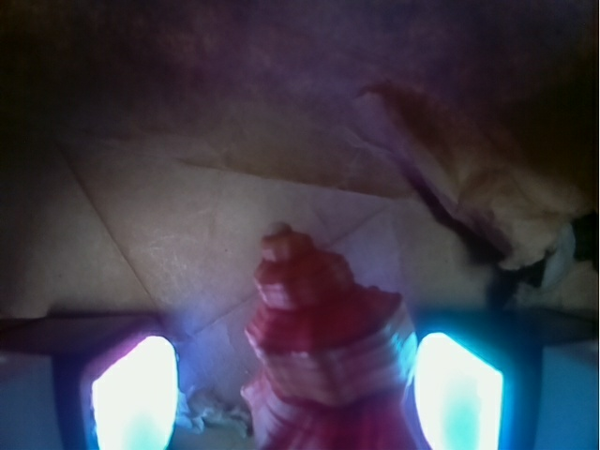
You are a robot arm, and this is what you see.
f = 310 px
> 10 cm: is the spot at pixel (313, 157) farther than that from the camera? Reply YES or NO.
NO
> In this picture, how far from the camera is the spot at pixel (185, 164)? No need to be exact.
8 cm
> Please report the distance between the lens and the spot at pixel (514, 101). No need to be exact.
7 cm
> Distance of the spot at pixel (441, 65) from the lens? No need to be exact.
7 cm
> Range to the spot at pixel (382, 228)? No need to be exact.
8 cm
